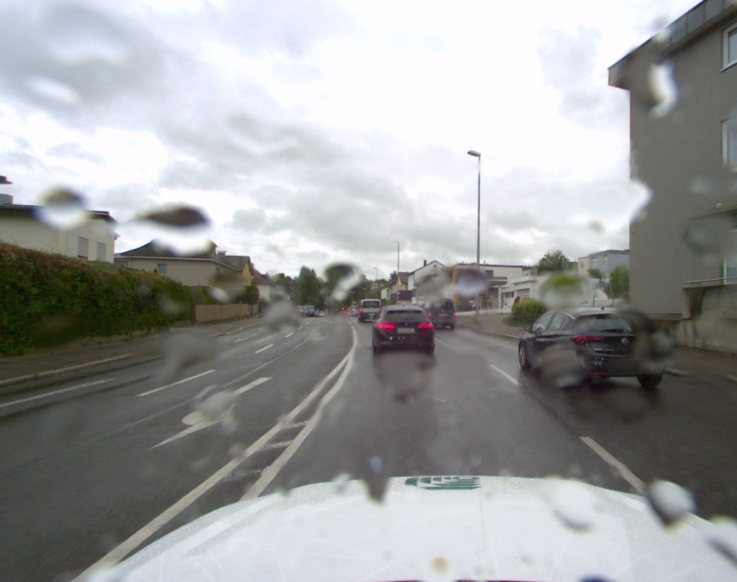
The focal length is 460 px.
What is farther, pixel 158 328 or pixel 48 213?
pixel 48 213

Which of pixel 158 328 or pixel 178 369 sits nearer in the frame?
pixel 178 369

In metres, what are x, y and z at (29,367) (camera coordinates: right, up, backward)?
(-7.35, -1.69, -11.33)

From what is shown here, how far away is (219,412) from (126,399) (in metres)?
2.02

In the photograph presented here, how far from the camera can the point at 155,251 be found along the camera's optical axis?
52.6m

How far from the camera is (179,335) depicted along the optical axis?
2043cm

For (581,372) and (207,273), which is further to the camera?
(207,273)

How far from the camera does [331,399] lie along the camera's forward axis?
288 inches

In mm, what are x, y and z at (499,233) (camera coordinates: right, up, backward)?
(7855, 3332, -26079)

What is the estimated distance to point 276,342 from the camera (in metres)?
18.1

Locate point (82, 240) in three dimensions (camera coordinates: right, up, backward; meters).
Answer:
(-19.33, 3.38, -35.07)

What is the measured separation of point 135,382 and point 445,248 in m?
20.1

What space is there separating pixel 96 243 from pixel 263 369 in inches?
1242

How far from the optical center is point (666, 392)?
6484 mm

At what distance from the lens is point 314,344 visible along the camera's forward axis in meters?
17.4

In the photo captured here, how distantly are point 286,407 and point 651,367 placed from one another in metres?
5.34

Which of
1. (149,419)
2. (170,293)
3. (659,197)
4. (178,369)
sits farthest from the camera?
(170,293)

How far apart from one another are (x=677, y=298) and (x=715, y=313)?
275cm

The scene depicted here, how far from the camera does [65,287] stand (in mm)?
14831

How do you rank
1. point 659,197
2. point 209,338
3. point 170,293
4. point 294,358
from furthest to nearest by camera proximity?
point 170,293
point 209,338
point 659,197
point 294,358

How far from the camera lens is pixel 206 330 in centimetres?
2379

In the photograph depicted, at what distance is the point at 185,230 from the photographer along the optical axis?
55553mm

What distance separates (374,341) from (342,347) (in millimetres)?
2848
